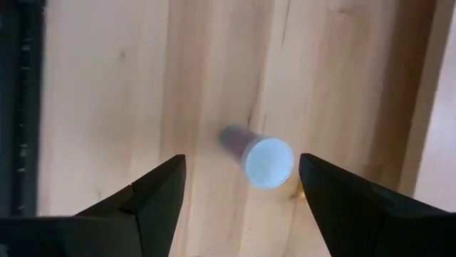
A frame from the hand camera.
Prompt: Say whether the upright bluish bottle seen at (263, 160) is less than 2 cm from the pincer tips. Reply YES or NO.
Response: YES.

